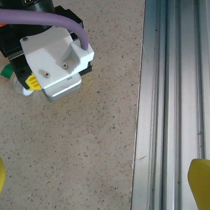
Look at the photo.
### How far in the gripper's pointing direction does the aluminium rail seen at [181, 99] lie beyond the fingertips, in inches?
7.2

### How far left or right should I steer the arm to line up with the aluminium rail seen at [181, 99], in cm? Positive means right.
12.5

